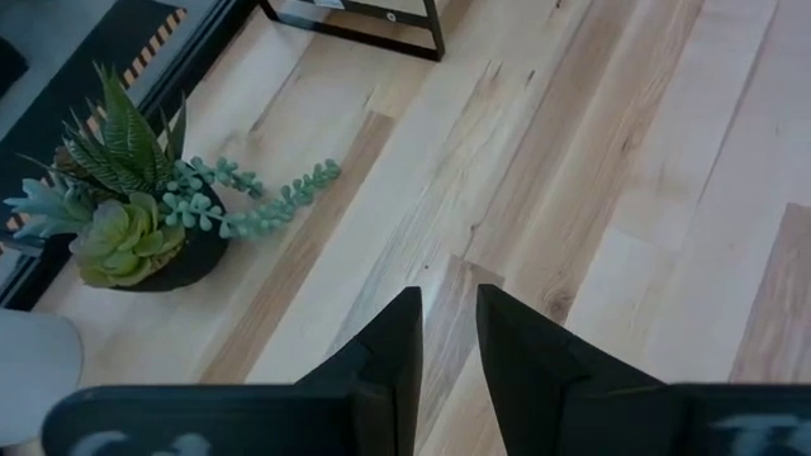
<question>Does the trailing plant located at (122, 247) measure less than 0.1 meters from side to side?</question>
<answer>Yes.</answer>
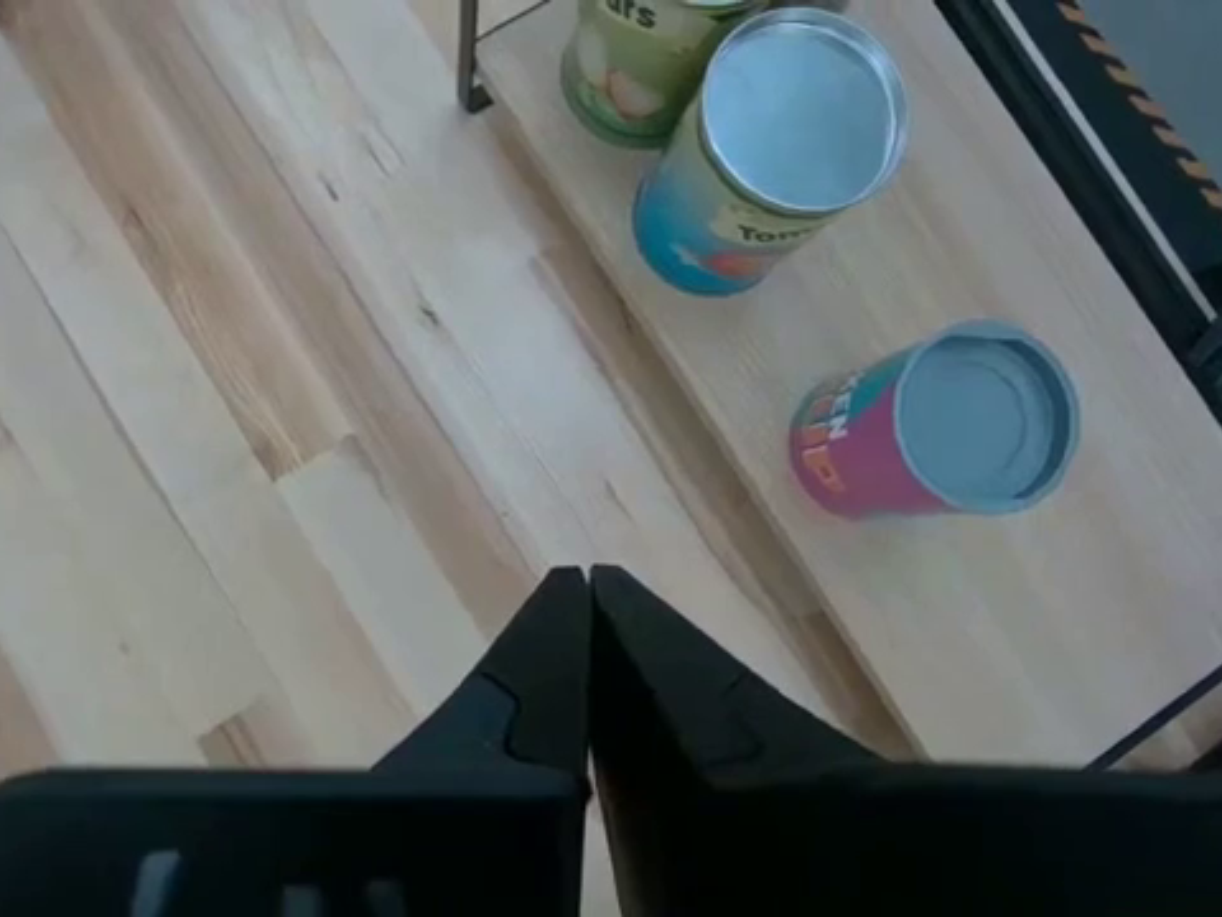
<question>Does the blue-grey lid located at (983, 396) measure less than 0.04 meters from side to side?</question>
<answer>No.</answer>
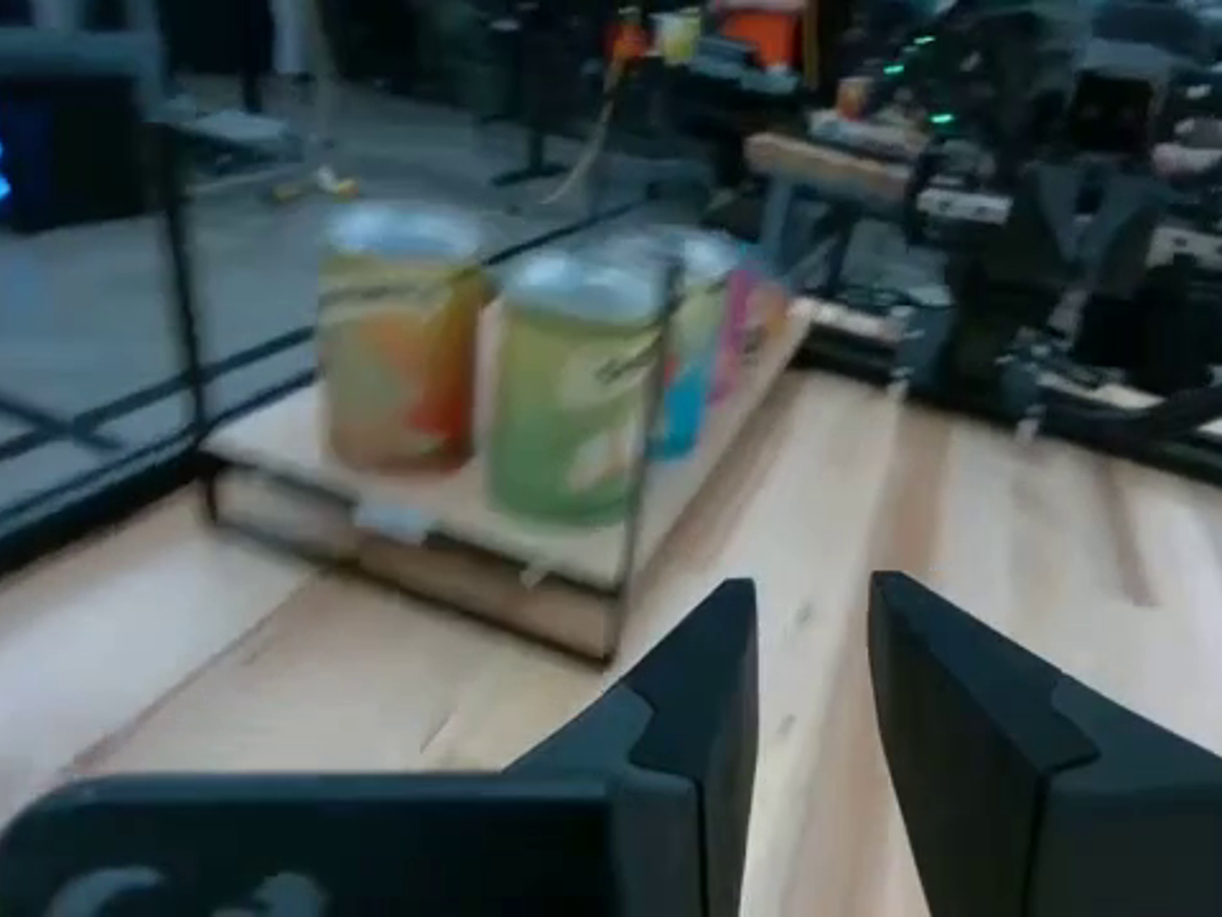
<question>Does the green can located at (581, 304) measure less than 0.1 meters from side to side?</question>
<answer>Yes.</answer>
